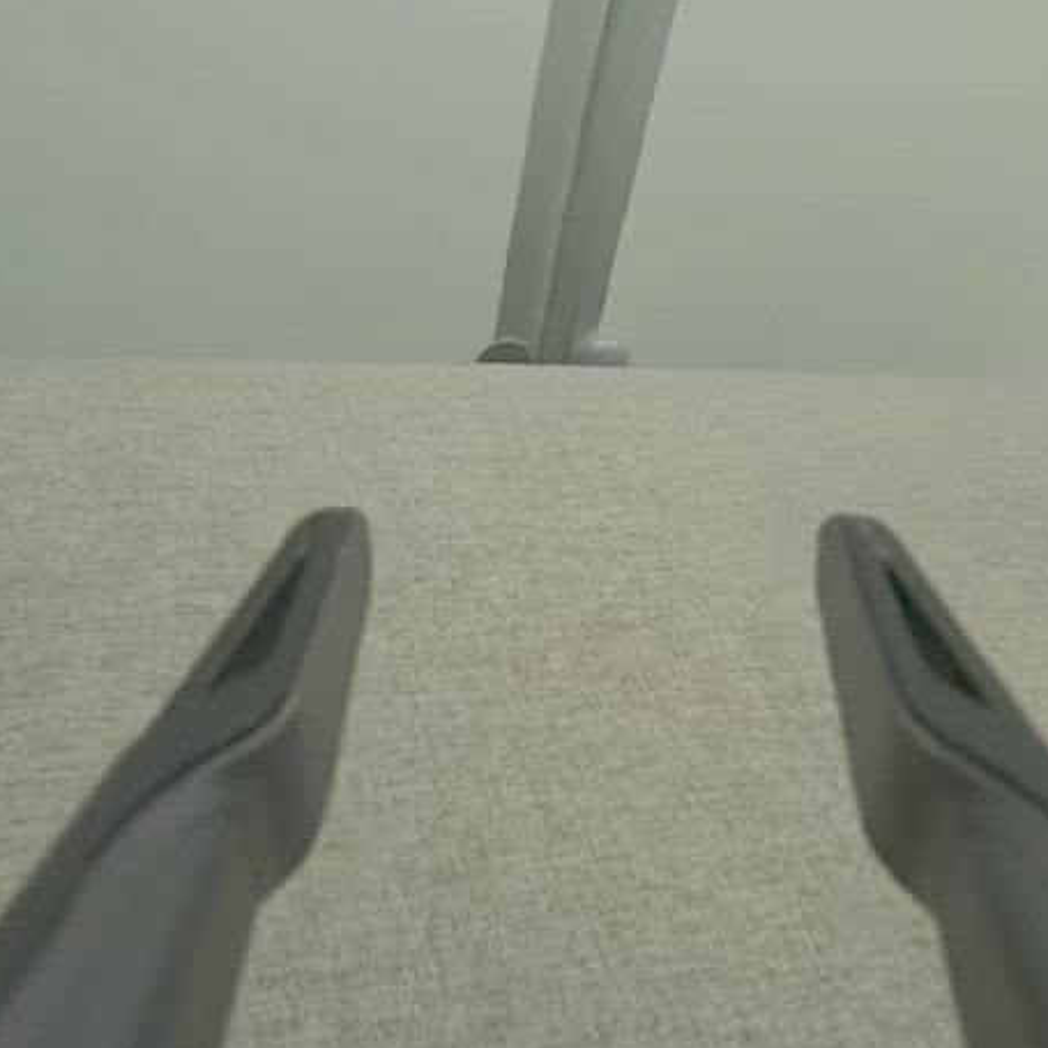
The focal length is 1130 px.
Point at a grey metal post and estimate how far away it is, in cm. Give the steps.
Position in the image: (623, 51)
Opposite edges: (547, 17), (670, 39)
Apparent size = sqrt((670 - 547)^2 + (39 - 17)^2) = 125 px
True size ≈ 7.4 cm
Distance from the camera = focal length * true size / apparent size = 1130 * 7.4 / 125 = 66.9 cm
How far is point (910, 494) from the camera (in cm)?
34.9
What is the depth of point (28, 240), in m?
0.595
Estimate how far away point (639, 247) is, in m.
0.720
